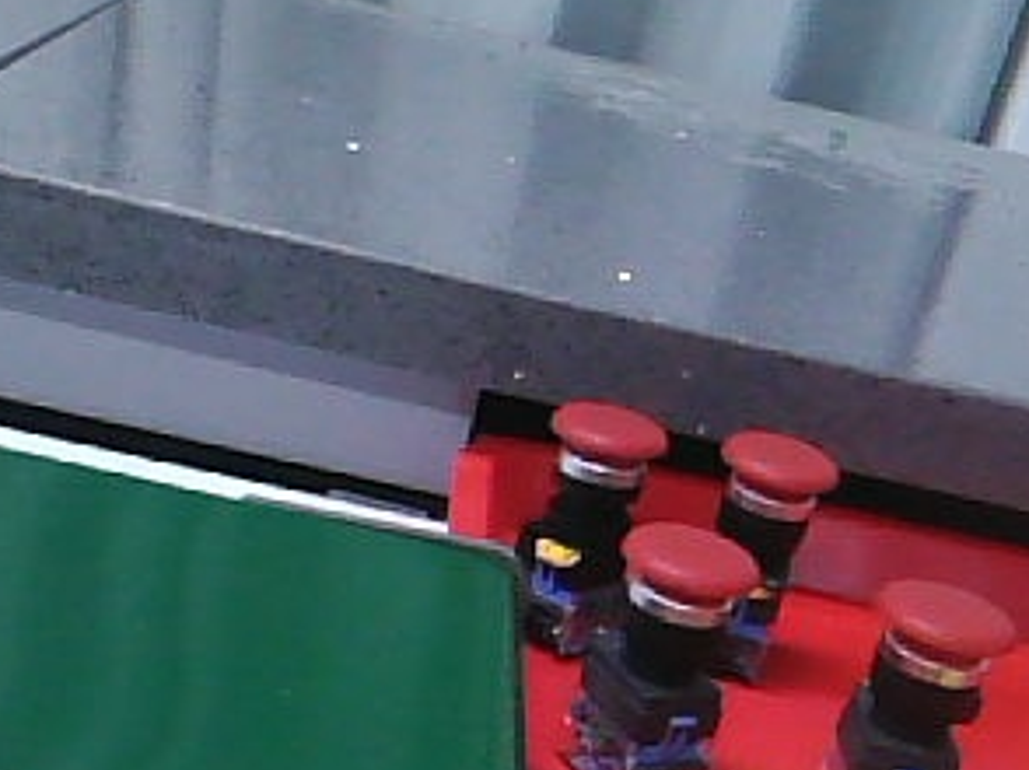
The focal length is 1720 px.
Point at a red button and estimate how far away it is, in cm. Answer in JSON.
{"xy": [614, 435], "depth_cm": 53.5}
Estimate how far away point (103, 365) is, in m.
0.631
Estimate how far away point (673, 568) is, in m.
0.457
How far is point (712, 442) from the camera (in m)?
0.622
